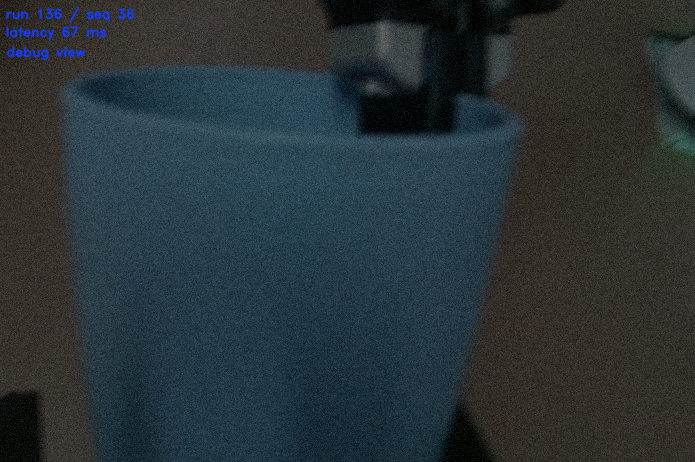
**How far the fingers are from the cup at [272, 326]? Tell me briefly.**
6.9 cm.

